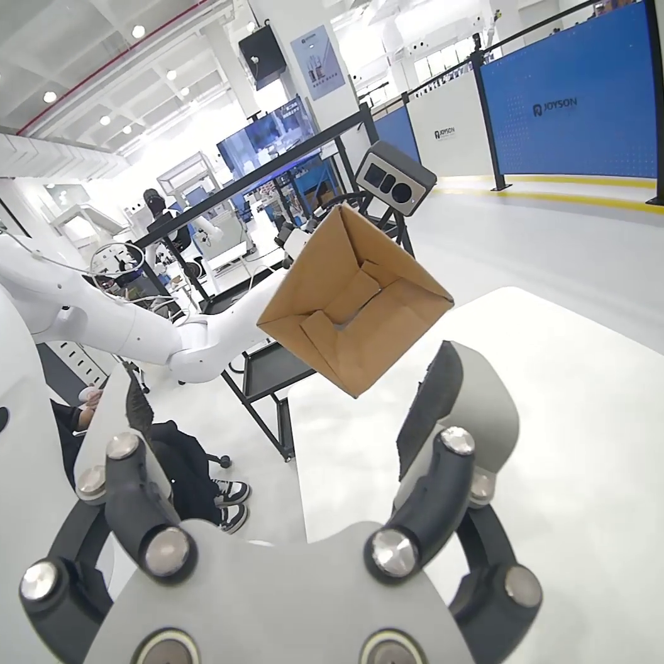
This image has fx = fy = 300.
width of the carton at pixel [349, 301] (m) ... 0.09
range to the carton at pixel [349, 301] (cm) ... 20
